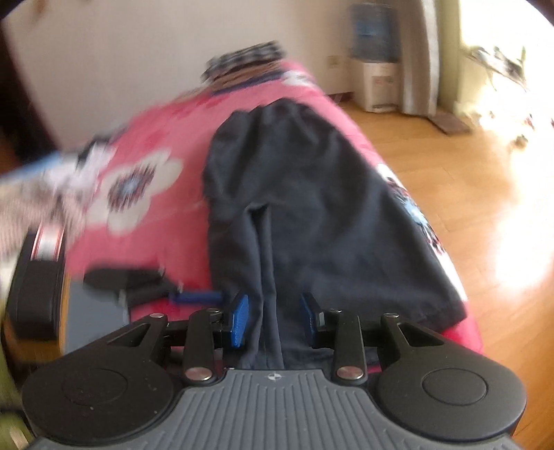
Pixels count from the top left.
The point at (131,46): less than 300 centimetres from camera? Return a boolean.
true
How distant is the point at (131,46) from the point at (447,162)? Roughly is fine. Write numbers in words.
one hundred ninety-two centimetres
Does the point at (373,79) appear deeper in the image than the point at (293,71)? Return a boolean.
true
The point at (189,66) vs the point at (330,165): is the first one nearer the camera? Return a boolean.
false
